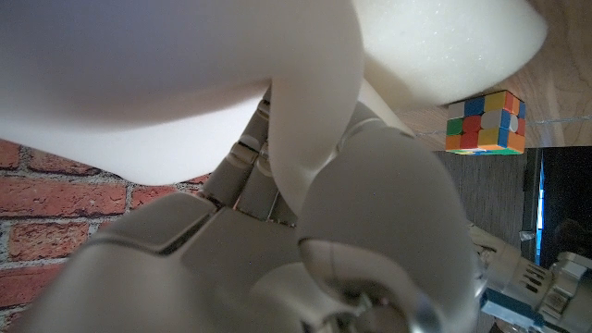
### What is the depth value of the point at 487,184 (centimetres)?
Around 148.6cm.

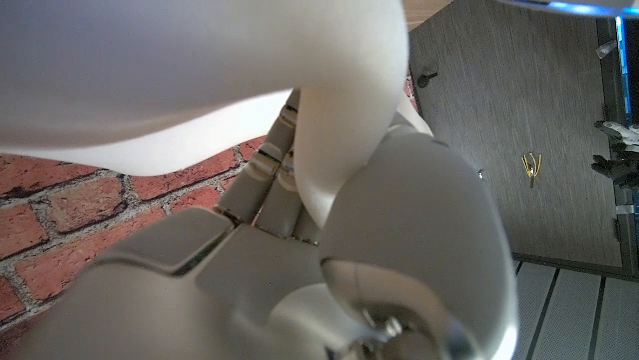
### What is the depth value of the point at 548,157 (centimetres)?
Around 143.0cm.

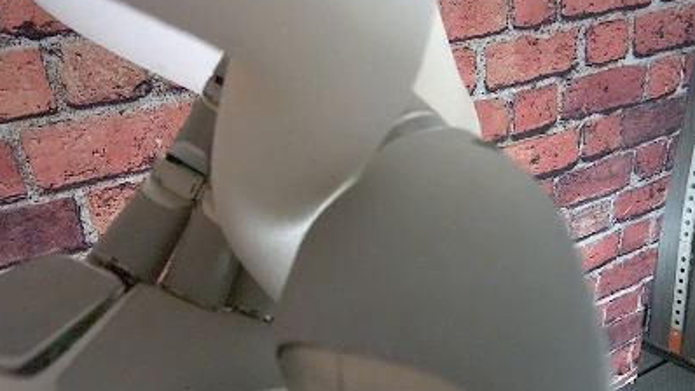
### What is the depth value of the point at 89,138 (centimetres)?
Around 37.2cm.

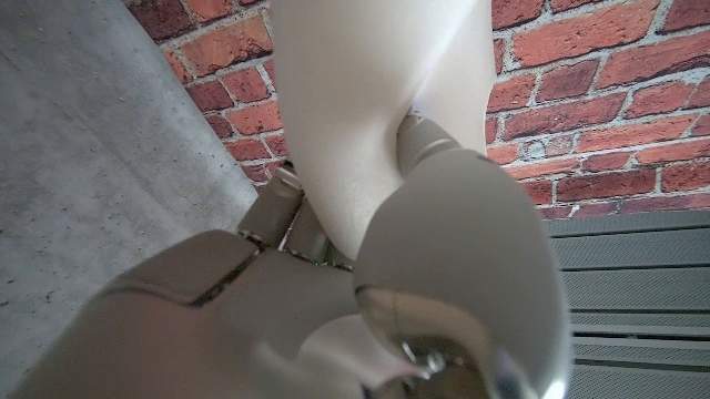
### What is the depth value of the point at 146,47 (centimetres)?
Around 56.0cm.

